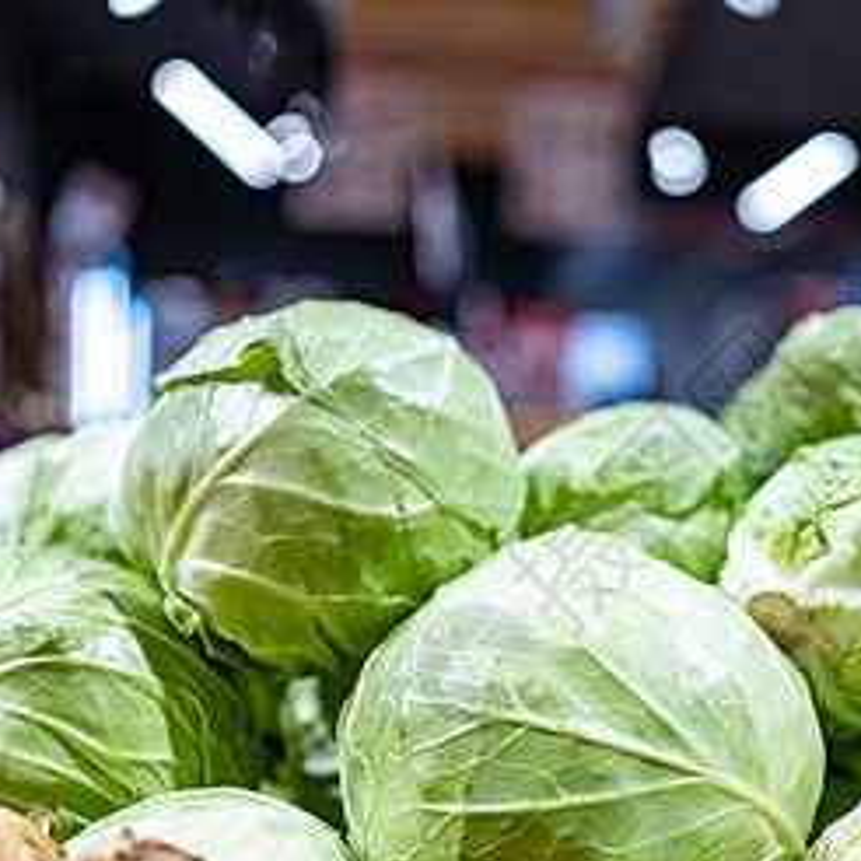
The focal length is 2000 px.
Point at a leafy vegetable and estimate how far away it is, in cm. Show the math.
Pixel: (316, 481)
Endpoints: (152, 568), (491, 386)
Size in pixels = √((491 - 152)² + (568 - 386)²) = 385 px
Physical size ≈ 17.6 cm
Depth = focal length · physical size / size in pixels = 2000 · 17.6 / 385 = 91.4 cm
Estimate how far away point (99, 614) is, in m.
0.918
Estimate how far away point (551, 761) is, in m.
0.878
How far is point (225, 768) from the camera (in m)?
0.927
